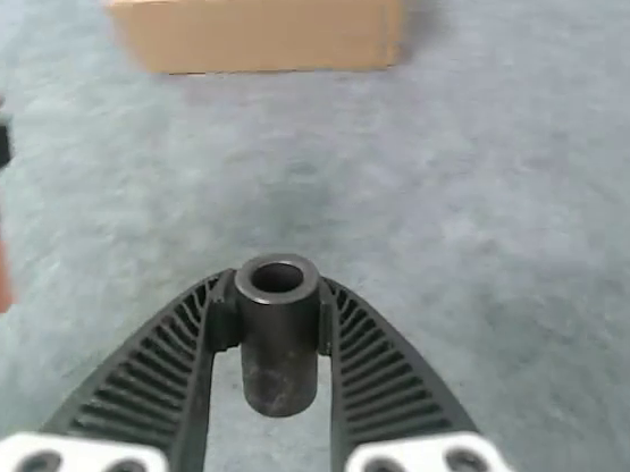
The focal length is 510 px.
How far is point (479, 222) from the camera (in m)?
0.296
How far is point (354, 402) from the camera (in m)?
0.089
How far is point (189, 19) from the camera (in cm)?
33.2
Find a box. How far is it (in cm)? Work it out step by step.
Position in the image: (191, 6)
Opposite edges: (106, 2), (401, 2)
Apparent size = 401 - 106 = 295 px
Physical size ~ 18.5 cm
Distance = focal length * physical size / apparent size = 510 * 18.5 / 295 = 32.0 cm
